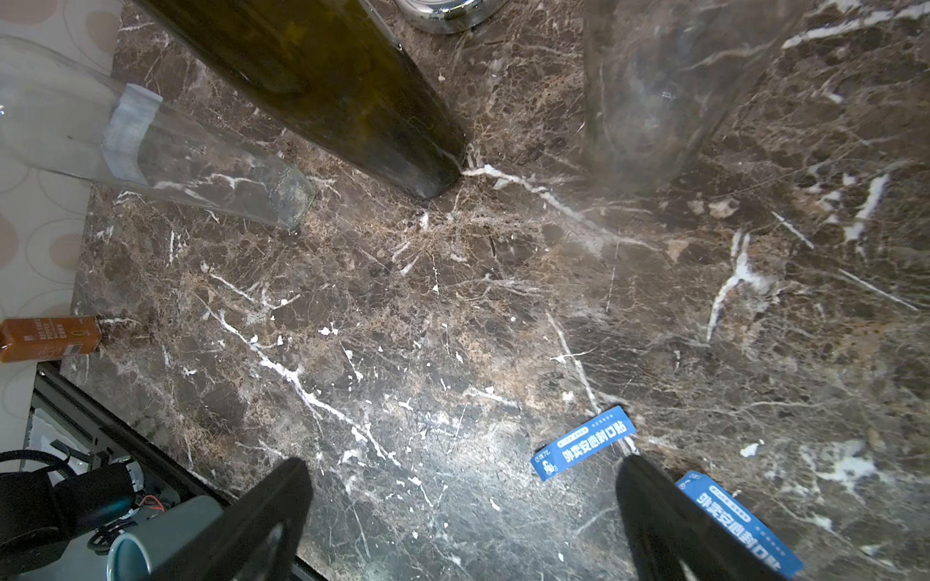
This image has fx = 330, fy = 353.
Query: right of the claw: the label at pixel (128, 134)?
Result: No.
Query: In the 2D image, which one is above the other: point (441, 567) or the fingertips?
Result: In the 2D image, the fingertips are above point (441, 567).
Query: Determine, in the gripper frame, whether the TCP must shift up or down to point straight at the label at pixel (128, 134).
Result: Go up.
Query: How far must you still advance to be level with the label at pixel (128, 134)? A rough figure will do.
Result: Something like 17 centimetres.
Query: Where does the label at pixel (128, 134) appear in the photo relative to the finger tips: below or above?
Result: The label at pixel (128, 134) appears above the finger tips in the photo.
